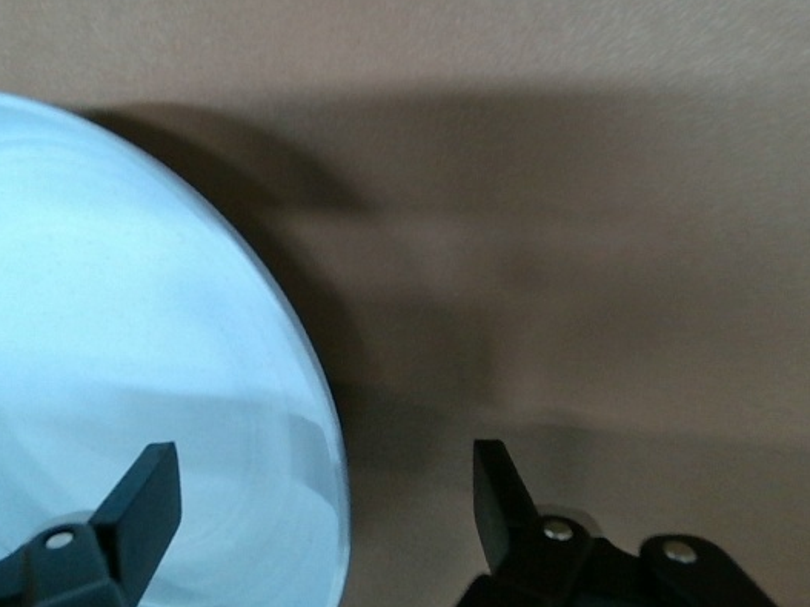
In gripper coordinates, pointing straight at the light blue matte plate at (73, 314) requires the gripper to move up.
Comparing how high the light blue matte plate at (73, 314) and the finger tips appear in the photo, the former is higher.
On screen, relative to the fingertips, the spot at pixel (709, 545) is lower.
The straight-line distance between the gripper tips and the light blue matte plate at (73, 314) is 3.7 in.
